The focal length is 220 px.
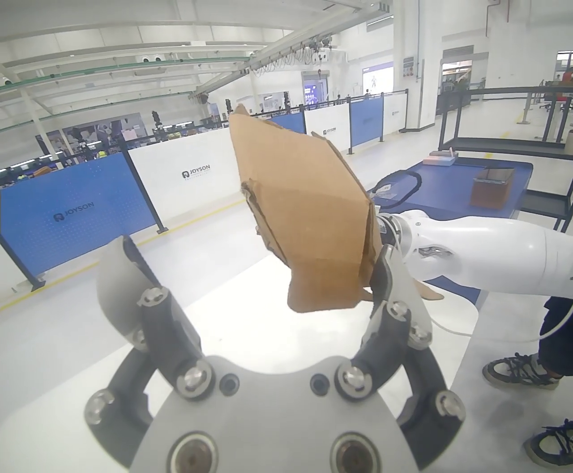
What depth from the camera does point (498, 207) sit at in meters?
0.56

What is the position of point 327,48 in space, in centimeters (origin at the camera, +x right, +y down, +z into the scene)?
(138.2, -526.6, 572.2)

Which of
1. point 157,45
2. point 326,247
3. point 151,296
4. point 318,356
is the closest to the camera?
point 151,296

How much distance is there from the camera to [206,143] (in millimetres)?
3046

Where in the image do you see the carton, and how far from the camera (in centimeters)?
(305, 215), 10.6 centimeters

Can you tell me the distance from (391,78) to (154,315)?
23.962ft

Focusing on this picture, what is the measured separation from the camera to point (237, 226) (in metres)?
2.77

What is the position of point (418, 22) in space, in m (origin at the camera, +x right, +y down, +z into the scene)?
(3.047, -4.646, 4.179)

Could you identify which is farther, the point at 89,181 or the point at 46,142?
the point at 46,142

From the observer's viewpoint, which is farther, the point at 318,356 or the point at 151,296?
the point at 318,356

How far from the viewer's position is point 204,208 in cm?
339.8

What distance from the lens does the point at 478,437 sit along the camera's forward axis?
0.70m

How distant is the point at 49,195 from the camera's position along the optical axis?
7.223 feet

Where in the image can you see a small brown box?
[493,189]

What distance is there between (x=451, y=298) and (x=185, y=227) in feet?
10.20

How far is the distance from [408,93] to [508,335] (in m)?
6.18

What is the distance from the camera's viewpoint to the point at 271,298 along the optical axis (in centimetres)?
62.0

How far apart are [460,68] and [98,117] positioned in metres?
8.76

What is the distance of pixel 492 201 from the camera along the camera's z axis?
22.12 inches

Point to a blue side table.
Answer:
(470,179)
